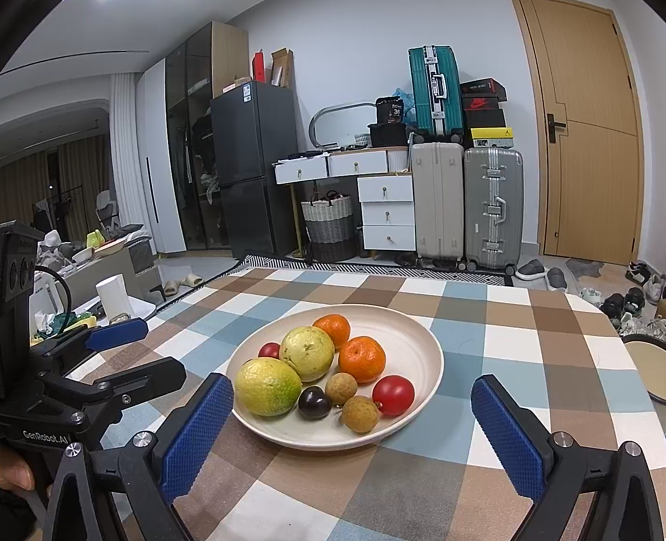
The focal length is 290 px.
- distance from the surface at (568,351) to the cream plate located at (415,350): 18.7 centimeters
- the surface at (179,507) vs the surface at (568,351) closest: The surface at (179,507)
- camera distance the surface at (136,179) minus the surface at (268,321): 265.1 centimeters
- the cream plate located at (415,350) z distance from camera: 28.3 centimeters
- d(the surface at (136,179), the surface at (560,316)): 422.7 centimeters
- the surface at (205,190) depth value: 268.4 centimeters
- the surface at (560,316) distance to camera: 30.5 centimeters
